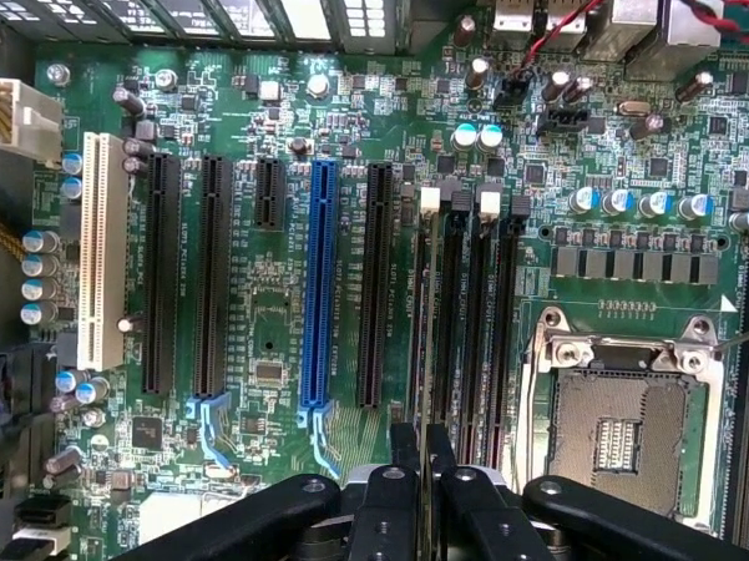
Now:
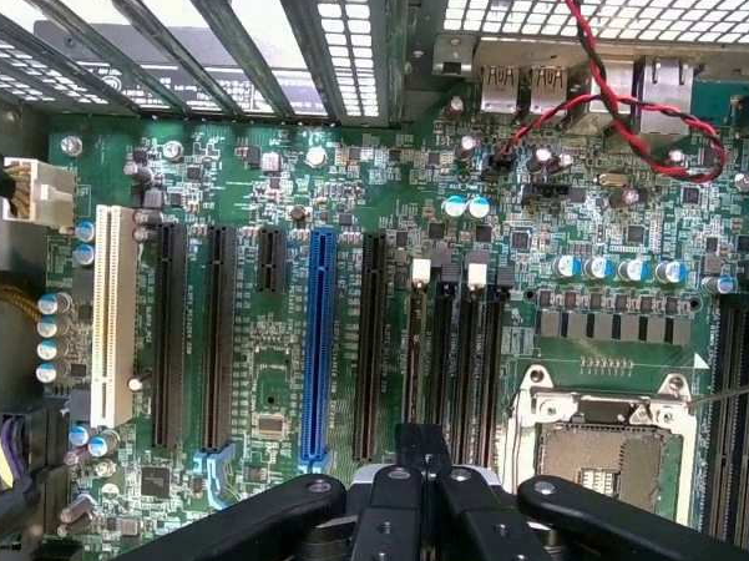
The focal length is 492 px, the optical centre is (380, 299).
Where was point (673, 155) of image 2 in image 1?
[700, 77]
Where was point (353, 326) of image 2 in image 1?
[356, 265]
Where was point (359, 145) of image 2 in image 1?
[364, 73]
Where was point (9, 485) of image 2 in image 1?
out of view
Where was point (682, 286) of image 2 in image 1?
[708, 222]
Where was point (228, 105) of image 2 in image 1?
[225, 27]
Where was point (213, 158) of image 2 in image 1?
[209, 88]
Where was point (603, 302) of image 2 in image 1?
[624, 240]
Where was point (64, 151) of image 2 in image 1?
[50, 80]
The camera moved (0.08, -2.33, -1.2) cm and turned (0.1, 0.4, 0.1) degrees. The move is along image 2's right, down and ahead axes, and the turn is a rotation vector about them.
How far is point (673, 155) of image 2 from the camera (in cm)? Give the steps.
In image 1: (700, 77)
Lens distortion: small
Without the rotation = (700, 77) rotated by (-0.1, -0.4, -0.1) degrees = (695, 78)
Parallax in y = 78 − 155 = -77 px
Pixels from centre = 78 − 299 = -221 px
Depth = (focal length × move down − pixels from centre × move ahead) ÷ parallax = (492 × (-2.33) − (-221) × (-1.2)) ÷ (-77) = (-1146.36 − 265.2) ÷ (-77) = -1411.56 ÷ (-77) = 18.3 cm
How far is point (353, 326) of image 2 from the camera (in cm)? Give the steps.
In image 1: (356, 265)
Lens distortion: small
Without the rotation = (356, 265) rotated by (-0.1, -0.4, -0.1) degrees = (353, 266)
Parallax in y = 266 − 326 = -60 px
Pixels from centre = 266 − 299 = -33 px
Depth = (focal length × move down − pixels from centre × move ahead) ÷ parallax = (492 × (-2.33) − (-33) × (-1.2)) ÷ (-60) = (-1146.36 − 39.6) ÷ (-60) = -1185.96 ÷ (-60) = 19.8 cm
